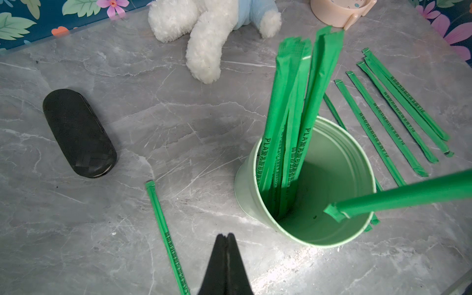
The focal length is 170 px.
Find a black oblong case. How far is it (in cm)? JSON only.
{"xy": [84, 141], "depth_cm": 25.4}
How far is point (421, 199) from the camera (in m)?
0.083
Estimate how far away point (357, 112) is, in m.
0.329
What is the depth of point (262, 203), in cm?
12.7
